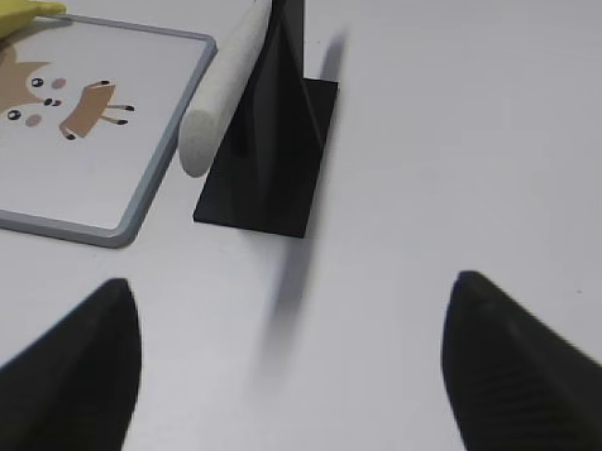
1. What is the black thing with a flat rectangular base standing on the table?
It is a black stand with an upright part rising from its base.
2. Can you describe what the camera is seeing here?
A pale tabletop fills most of the view, with a black stand on a flat base near the top and a white, rounded object leaning in front of it. To the left is a white board with a grey rim and an orange-brown cartoon animal design, with something yellow at its corner. Dark, blurry shapes show at the lower left and lower right edges, probably the gripper's fingers.
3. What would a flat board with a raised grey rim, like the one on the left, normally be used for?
Cutting or serving food
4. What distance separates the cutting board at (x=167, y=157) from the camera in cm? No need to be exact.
47 cm
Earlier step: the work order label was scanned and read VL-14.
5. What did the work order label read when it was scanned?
The work order label read VL-14.
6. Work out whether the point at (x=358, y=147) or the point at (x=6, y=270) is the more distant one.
the point at (x=358, y=147)
